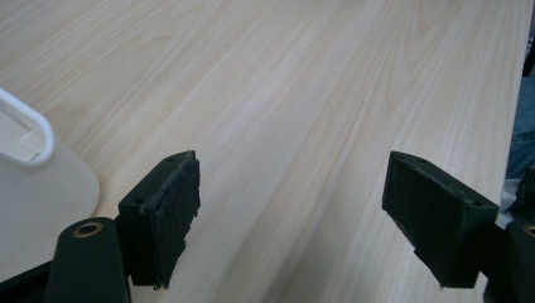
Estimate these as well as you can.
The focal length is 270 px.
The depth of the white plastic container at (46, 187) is 4.4 inches.
